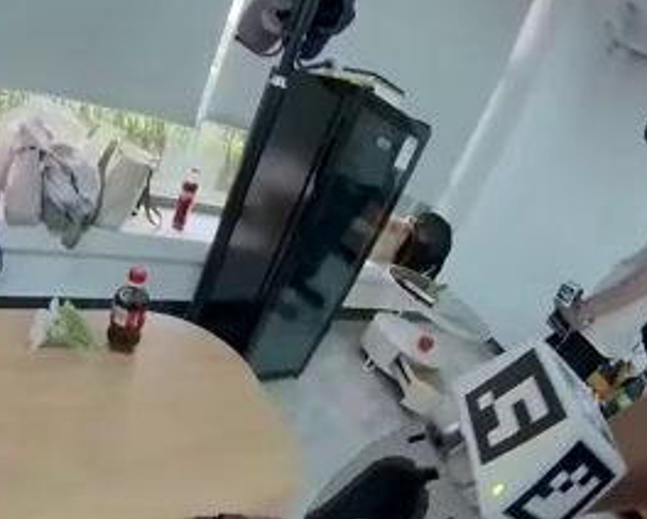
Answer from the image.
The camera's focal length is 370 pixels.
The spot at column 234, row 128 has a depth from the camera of 1.460 metres.
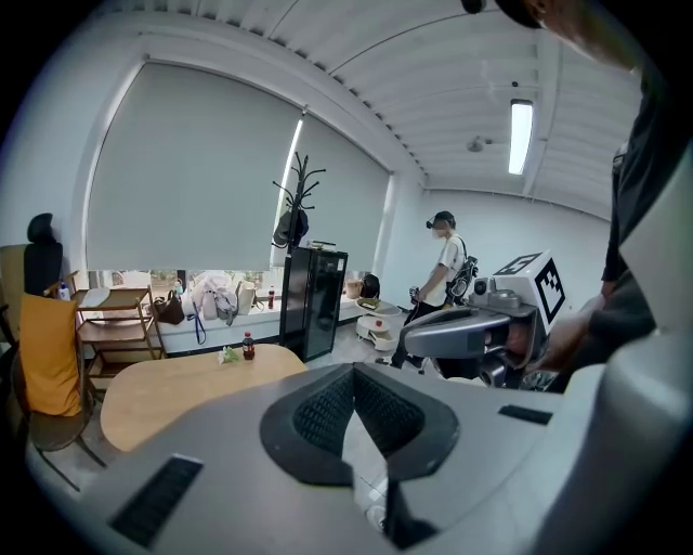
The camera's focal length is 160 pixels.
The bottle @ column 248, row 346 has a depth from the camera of 0.730 metres.
